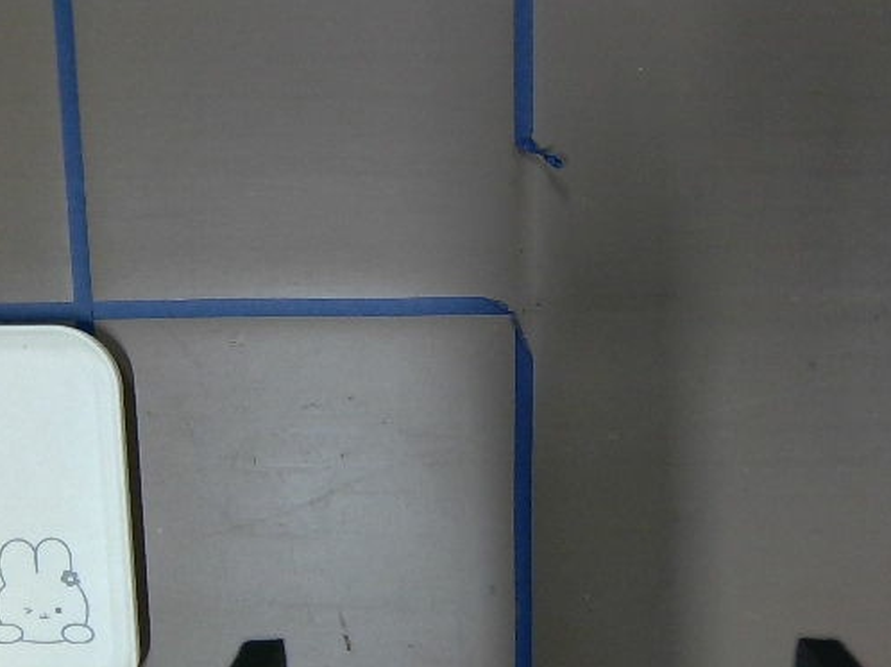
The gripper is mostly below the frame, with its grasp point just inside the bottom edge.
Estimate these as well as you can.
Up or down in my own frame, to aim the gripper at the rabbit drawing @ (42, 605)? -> down
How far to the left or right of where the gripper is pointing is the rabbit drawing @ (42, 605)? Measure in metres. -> 0.269 metres to the left
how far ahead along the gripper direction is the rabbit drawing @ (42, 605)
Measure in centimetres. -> 30.3 centimetres
